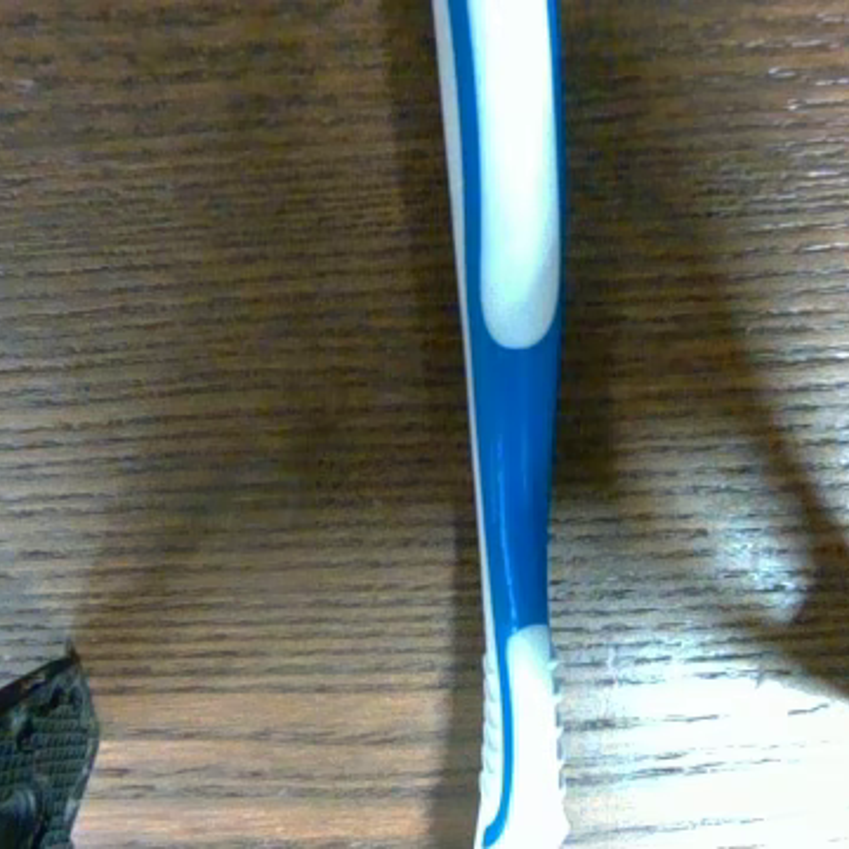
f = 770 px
In the tool frame, the toothbrush's up/down displacement from the approach line is 0.074 metres up.
